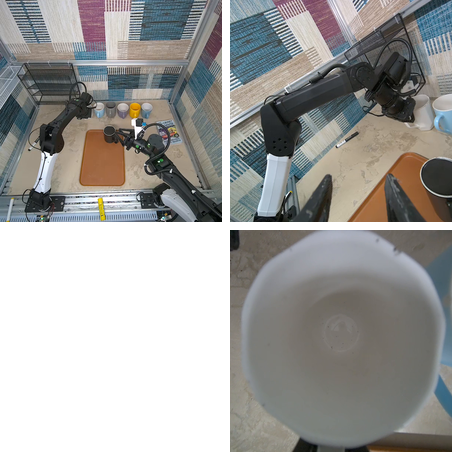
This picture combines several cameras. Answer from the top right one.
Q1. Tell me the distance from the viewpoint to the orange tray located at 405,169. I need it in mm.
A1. approximately 378 mm

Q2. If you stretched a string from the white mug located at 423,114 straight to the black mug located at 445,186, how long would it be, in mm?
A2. approximately 251 mm

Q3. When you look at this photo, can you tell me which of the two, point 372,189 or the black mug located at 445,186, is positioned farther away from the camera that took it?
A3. point 372,189

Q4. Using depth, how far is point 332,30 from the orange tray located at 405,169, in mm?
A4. approximately 796 mm

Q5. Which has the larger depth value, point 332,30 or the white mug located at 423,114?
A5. point 332,30

